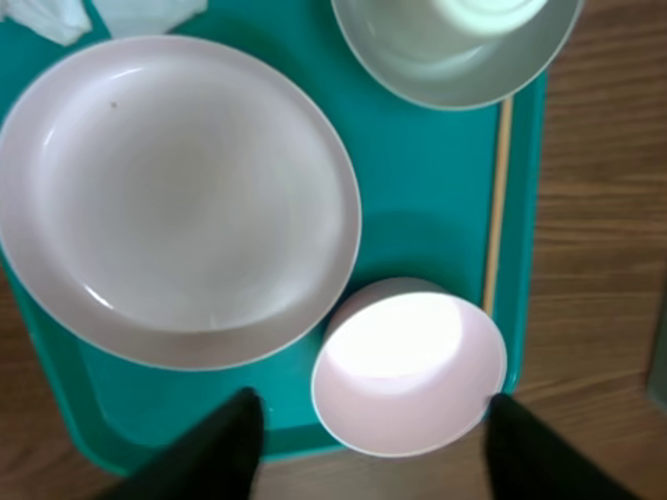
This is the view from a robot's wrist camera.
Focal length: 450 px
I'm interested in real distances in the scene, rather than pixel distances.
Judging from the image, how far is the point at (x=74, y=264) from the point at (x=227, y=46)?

14.7 centimeters

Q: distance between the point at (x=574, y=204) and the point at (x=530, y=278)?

5.9 centimeters

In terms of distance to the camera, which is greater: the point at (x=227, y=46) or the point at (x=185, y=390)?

The point at (x=185, y=390)

